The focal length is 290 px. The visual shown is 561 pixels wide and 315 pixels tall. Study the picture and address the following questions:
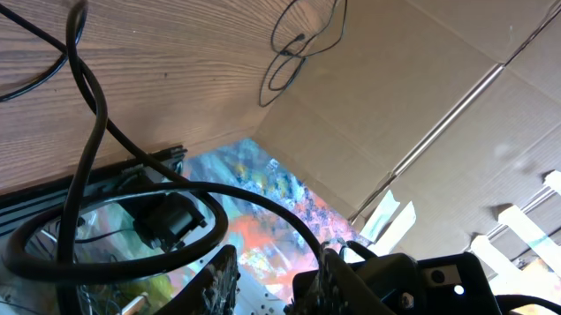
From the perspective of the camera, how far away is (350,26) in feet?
2.680

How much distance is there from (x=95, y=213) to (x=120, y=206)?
35 millimetres

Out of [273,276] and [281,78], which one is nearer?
[281,78]

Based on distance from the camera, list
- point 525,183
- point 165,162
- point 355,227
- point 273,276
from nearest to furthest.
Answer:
point 165,162, point 525,183, point 355,227, point 273,276

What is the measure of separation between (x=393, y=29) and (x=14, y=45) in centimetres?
79.8

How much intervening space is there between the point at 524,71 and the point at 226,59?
0.717 meters

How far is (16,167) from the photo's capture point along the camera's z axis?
12.79 inches

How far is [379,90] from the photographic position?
2.715ft

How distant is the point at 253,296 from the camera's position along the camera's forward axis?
429mm

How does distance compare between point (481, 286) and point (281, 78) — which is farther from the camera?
point (281, 78)

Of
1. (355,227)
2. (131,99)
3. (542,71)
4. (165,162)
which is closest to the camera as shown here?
(131,99)

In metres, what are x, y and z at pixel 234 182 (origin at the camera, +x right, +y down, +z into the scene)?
(-0.176, 0.095, 1.106)

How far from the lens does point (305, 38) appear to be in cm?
77.6

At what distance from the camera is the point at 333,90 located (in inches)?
34.43

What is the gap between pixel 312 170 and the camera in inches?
37.91

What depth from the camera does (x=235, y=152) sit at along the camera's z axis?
1.073m

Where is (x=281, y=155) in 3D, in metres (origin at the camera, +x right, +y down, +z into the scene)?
(0.003, -0.006, 0.991)

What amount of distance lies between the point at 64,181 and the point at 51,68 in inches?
7.13

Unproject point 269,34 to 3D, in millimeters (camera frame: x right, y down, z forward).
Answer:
(-22, -260, 607)

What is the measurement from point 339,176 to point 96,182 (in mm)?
690

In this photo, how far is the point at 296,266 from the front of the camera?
1.092 meters

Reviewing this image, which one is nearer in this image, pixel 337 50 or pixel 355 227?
pixel 337 50

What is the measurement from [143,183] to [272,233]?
684mm
